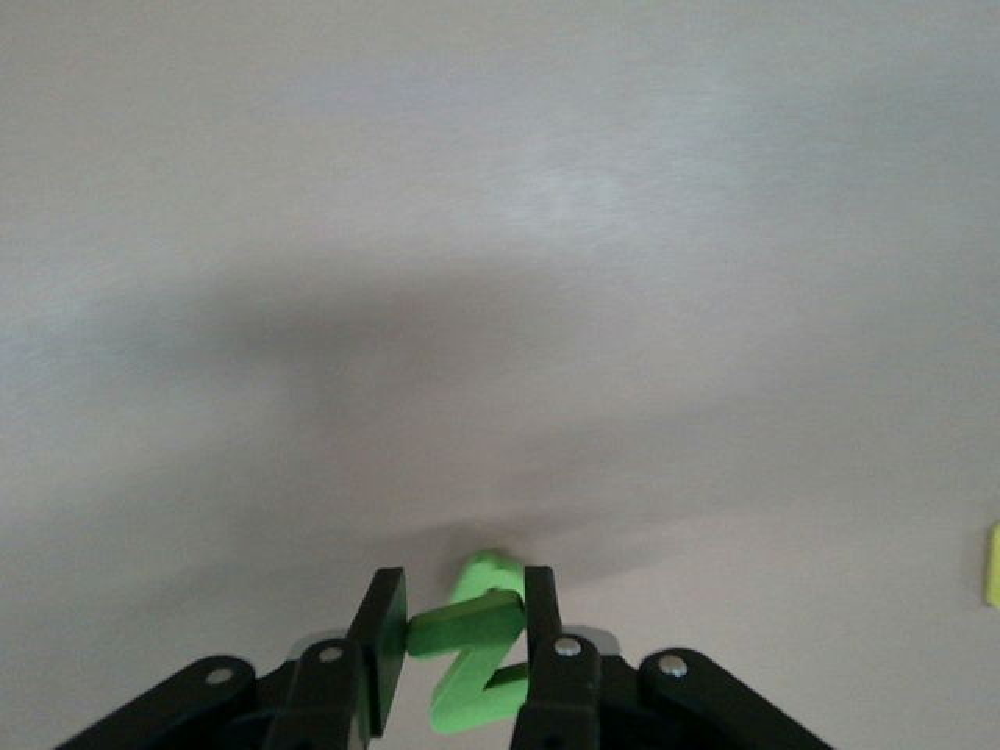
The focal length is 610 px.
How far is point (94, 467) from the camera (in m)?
0.19
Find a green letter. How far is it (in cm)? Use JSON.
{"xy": [474, 664], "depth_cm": 14.6}
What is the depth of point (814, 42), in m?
0.18
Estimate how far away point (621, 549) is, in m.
0.21
